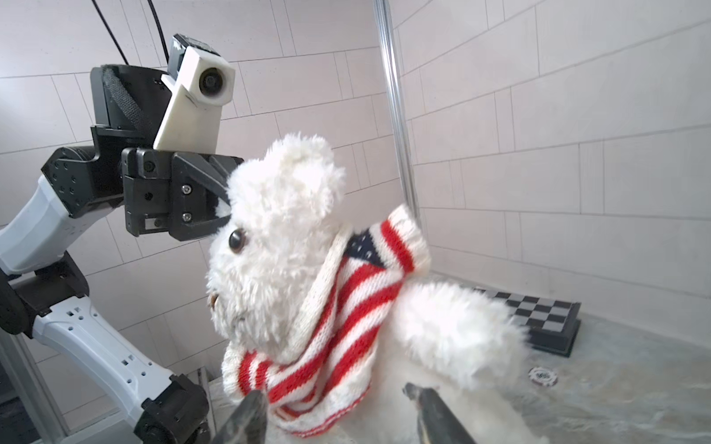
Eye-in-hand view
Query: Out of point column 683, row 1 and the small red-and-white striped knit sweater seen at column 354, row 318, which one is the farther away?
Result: point column 683, row 1
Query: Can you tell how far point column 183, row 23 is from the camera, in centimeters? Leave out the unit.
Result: 67.7
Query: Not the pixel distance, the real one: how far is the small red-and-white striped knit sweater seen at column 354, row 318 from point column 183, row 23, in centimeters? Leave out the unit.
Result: 80.5
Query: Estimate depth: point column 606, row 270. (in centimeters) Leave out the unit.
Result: 62.2
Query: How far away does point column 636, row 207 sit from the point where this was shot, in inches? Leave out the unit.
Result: 22.3
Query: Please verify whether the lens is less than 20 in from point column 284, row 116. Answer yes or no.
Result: no
